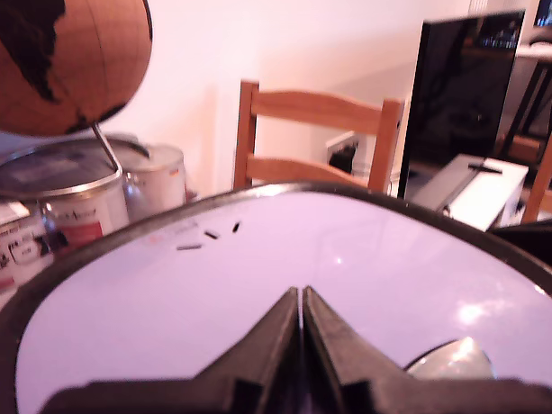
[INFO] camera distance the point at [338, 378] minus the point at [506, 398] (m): 0.026
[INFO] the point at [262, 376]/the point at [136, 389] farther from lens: point at [262, 376]
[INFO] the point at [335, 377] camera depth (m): 0.079
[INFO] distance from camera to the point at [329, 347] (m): 0.090
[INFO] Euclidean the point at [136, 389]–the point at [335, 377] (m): 0.038
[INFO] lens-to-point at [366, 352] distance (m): 0.088
